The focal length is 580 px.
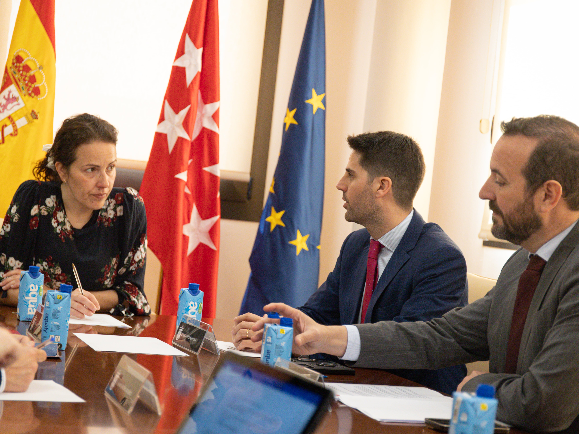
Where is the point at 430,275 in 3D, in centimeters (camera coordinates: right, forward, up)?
(49, 202, -20)

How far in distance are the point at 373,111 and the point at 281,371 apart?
3.17 metres

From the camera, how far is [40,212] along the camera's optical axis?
2498 mm

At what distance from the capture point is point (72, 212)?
2602 mm

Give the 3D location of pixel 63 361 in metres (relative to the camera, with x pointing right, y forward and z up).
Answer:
(-0.55, 1.40, -0.35)

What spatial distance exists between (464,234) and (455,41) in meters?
1.30

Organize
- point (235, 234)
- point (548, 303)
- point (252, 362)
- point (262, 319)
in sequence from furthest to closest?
point (235, 234)
point (262, 319)
point (548, 303)
point (252, 362)

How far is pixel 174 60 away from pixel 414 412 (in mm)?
2865

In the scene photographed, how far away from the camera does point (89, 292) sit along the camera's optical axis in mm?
2262

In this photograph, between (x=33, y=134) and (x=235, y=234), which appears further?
(x=235, y=234)

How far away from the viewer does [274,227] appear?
3.71m

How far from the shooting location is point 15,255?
7.85ft

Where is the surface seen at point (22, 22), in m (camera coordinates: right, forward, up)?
(-1.55, 3.32, 1.13)

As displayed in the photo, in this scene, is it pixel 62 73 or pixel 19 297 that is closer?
pixel 19 297

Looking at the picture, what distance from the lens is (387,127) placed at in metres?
3.72

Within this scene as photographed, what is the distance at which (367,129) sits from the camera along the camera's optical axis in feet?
12.4

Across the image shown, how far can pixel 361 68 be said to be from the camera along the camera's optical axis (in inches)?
163

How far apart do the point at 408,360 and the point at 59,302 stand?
39.5 inches

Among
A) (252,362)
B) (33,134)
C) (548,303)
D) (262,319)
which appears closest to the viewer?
(252,362)

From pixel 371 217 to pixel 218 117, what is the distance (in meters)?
1.72

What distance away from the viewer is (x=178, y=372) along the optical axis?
1431 millimetres

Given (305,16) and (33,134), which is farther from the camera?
(305,16)

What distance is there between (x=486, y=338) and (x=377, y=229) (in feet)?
2.23
